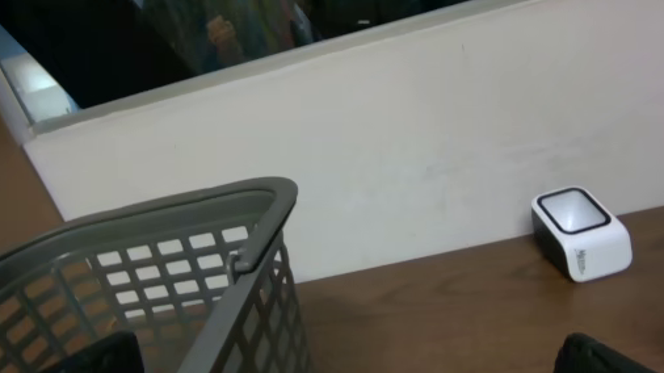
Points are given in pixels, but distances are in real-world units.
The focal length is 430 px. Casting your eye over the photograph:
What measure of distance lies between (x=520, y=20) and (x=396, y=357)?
0.47 m

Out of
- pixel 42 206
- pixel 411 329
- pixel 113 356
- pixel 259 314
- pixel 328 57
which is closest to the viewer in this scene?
pixel 113 356

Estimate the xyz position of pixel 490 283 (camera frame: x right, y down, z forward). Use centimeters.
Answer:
(22.3, 13.6, 58.8)

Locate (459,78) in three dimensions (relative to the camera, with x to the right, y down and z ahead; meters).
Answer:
(0.182, -0.153, 0.605)

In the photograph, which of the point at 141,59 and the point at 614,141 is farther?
the point at 141,59

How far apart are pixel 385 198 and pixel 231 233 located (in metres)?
0.32

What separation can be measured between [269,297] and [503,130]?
47.6 cm

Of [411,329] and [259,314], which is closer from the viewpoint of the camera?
[259,314]

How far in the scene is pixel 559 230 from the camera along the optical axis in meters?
0.55

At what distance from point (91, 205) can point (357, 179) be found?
43.8 centimetres

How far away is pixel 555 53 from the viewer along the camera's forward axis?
58.9 cm

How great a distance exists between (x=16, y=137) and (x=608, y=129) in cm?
89.7

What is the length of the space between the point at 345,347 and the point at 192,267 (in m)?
0.24

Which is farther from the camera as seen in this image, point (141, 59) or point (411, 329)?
point (141, 59)

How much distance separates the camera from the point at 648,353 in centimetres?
41.5

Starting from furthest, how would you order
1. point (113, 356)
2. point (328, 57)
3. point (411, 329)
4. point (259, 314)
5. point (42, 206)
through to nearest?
1. point (42, 206)
2. point (328, 57)
3. point (411, 329)
4. point (259, 314)
5. point (113, 356)

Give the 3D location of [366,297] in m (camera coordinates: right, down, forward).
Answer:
(0.053, 0.167, 0.636)

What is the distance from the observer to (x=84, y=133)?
2.194 ft

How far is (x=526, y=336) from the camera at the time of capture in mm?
480

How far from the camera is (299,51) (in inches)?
25.07

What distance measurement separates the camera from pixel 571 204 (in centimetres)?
58.0

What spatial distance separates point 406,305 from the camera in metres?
0.59

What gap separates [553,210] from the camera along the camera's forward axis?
58.2 cm
